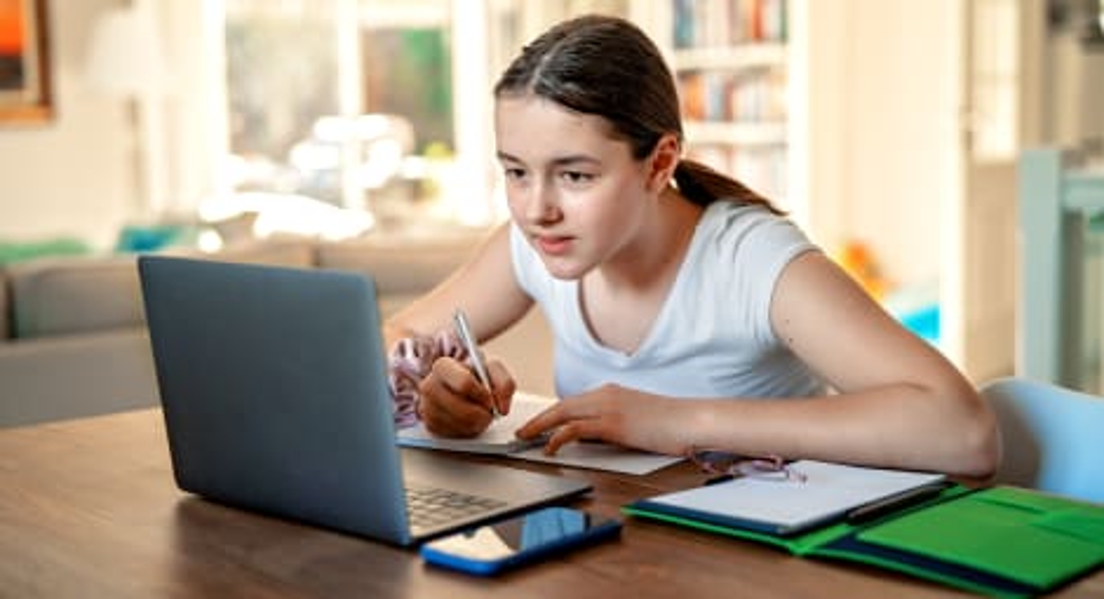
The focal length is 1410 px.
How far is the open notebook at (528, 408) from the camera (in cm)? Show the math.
Edge pixels: (405, 428), (680, 462)
Actual span across the view ≈ 29.0 cm
Span in pixels = √((680 - 405)² + (462 - 428)²) = 277 px
Distance from the camera = focal length · actual span / span in pixels = 1410 · 29.0 / 277 = 147.6 cm
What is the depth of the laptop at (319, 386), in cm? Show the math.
Edge pixels: (169, 454), (589, 488)
Actual span across the view ≈ 35.7 cm
Span in pixels = √((589 - 169)² + (488 - 454)²) = 421 px
Distance from the camera = focal length · actual span / span in pixels = 1410 · 35.7 / 421 = 119.6 cm
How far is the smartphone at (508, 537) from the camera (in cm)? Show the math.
Edge pixels: (437, 567), (609, 518)
Actual span across the view ≈ 13.9 cm
Span in pixels = √((609 - 437)² + (567 - 518)²) = 179 px
Distance from the camera = focal length · actual span / span in pixels = 1410 · 13.9 / 179 = 109.5 cm
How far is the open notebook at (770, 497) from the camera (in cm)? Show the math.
Edge pixels: (634, 503), (944, 476)
Actual span across the view ≈ 26.1 cm
Span in pixels = √((944 - 634)² + (503 - 476)²) = 311 px
Distance from the camera = focal length · actual span / span in pixels = 1410 · 26.1 / 311 = 118.3 cm
